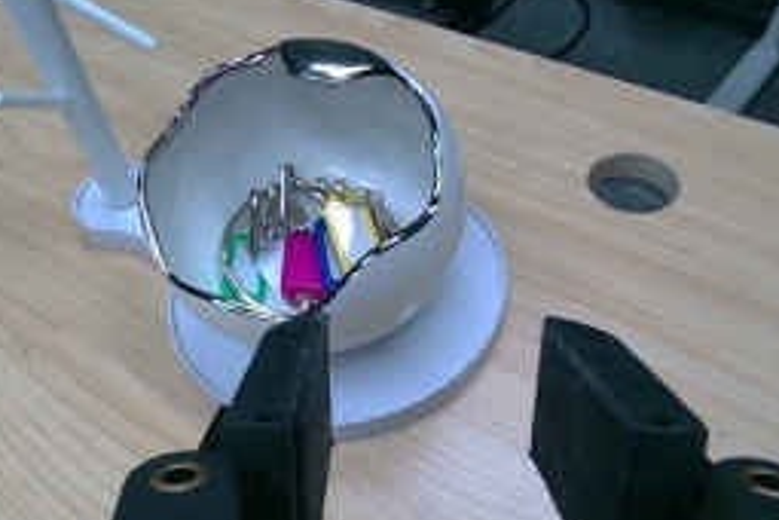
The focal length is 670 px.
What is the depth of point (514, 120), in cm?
41.1
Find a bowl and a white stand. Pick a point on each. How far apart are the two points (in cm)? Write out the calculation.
Bowl: pixel (307, 111), depth ≈ 31.9 cm
White stand: pixel (105, 203), depth ≈ 38.1 cm
Gap across the image ≈ 12.7 cm
Depth gap = 38.1 − 31.9 = 6.2 cm
Total distance = √(gap across the image² + depth gap²) = √(12.7² + 6.2²) = 14.1 cm
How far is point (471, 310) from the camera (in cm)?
31.4
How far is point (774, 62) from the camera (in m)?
1.38
